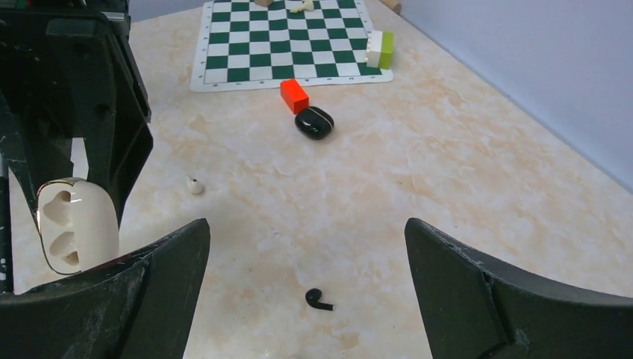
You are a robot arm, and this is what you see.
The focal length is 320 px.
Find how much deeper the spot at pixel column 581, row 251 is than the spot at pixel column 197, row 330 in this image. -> The distance from the camera to the spot at pixel column 581, row 251 exceeds that to the spot at pixel column 197, row 330 by 63 mm.
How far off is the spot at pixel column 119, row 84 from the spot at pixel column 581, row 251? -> The vector from the spot at pixel column 581, row 251 to the spot at pixel column 119, row 84 has a length of 488 mm.
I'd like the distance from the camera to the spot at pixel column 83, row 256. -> From the look of it, the spot at pixel column 83, row 256 is 173 mm from the camera.
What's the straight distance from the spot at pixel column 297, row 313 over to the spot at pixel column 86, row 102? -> The straight-line distance between the spot at pixel column 297, row 313 and the spot at pixel column 86, row 102 is 257 mm.
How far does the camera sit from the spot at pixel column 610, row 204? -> Seen from the camera, the spot at pixel column 610, row 204 lies at a depth of 416 mm.
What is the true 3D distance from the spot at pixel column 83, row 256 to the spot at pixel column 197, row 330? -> The distance from the spot at pixel column 83, row 256 to the spot at pixel column 197, row 330 is 176 mm.
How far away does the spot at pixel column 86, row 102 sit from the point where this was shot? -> From where the picture was taken, the spot at pixel column 86, row 102 is about 167 mm away.
